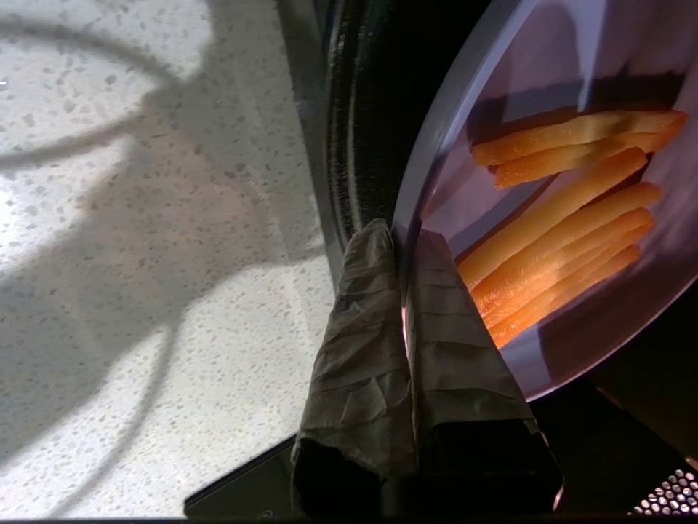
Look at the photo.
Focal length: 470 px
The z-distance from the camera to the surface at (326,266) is twenty-seven centimetres.
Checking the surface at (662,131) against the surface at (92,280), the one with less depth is the surface at (662,131).
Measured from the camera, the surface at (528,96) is fifteen centimetres away.
